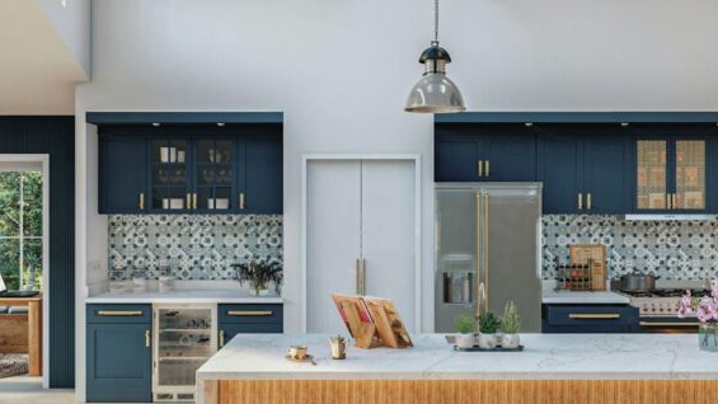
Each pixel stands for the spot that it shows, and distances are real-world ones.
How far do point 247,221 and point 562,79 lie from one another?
10.4 ft

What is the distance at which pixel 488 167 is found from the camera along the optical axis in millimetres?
7200

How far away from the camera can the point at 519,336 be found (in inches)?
188

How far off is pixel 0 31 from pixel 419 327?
4111mm

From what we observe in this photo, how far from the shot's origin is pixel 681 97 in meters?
7.48

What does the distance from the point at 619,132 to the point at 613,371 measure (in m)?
3.50

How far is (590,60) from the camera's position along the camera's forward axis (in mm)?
7502

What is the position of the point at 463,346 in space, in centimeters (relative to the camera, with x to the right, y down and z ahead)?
(57, 79, 464)

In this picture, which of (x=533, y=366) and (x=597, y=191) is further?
(x=597, y=191)

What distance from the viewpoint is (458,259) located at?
22.9 feet

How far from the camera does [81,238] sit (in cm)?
750

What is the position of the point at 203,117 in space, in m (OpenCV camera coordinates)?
(-1.31, -0.72, 7.25)

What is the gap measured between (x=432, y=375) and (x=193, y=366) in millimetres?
3735

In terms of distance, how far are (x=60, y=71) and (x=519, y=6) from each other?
404 cm

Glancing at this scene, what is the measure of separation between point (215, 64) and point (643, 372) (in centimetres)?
487

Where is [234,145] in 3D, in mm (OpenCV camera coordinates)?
(-1102, -502, 7577)

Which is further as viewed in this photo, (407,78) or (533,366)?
(407,78)

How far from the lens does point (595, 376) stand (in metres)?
4.16

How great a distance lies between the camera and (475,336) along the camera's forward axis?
4.69m

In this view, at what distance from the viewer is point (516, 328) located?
4657 millimetres

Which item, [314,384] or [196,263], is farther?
[196,263]
